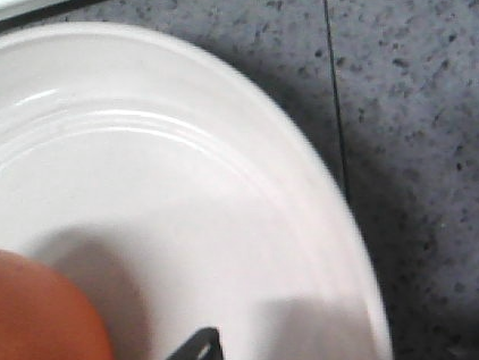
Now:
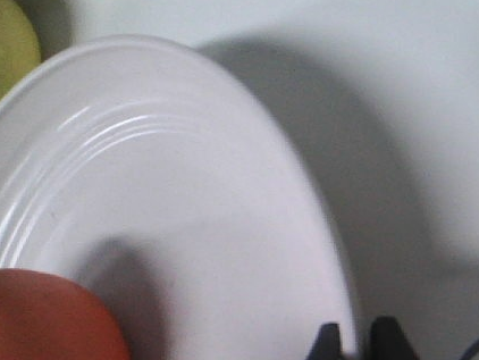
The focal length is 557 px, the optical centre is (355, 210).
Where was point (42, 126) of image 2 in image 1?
out of view
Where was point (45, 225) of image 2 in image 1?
out of view
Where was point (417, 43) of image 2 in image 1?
out of view
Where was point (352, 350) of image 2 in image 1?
on the gripper
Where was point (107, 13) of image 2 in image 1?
out of view
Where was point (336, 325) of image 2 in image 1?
on the gripper
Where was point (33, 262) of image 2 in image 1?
out of view
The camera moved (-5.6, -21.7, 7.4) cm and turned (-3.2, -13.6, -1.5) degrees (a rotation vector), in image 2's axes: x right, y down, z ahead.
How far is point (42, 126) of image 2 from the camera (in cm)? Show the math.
Same point in image 1: out of view, so can't triangulate
Depth by eye ≈ 18.1 cm
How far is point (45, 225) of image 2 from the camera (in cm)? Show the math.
Same point in image 1: out of view, so can't triangulate
Depth by eye ≈ 19.4 cm
